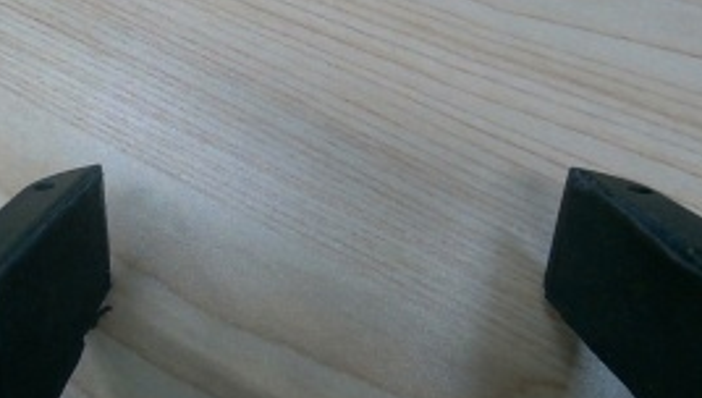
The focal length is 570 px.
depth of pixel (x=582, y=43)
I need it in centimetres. 13.4 cm
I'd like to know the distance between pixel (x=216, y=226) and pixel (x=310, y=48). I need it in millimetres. 47 mm
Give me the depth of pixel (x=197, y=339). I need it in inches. 3.8 in
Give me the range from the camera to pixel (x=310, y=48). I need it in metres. 0.126 m
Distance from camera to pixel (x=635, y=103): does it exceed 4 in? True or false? true
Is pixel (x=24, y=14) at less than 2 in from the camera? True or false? false
